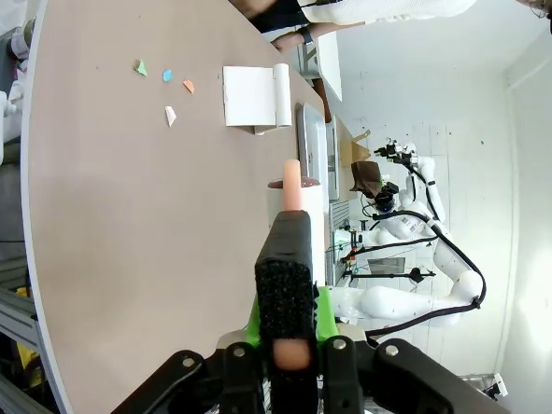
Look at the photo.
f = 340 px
Prompt: Which one's further back, the table @ (117, 215) or pixel (227, 107)?
(1) the table @ (117, 215) (2) pixel (227, 107)
Response: 2

Prompt: If you measured from the camera, would pixel (77, 116) or pixel (145, 395) be closer?
(1) pixel (77, 116) (2) pixel (145, 395)
Response: 2

Prompt: Which is nearest the camera out of pixel (417, 103) and pixel (309, 334)?
(1) pixel (309, 334) (2) pixel (417, 103)
Response: 1

